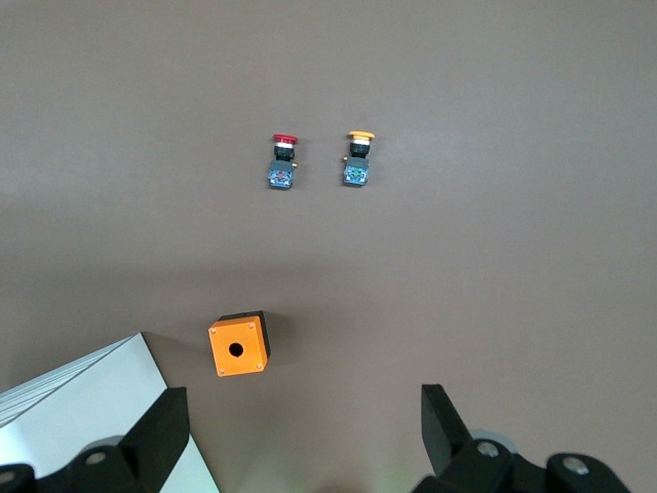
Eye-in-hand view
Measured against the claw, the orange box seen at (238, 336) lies left.
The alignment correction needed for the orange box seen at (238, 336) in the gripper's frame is 5in left and 5in down.
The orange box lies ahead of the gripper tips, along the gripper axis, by 16in.
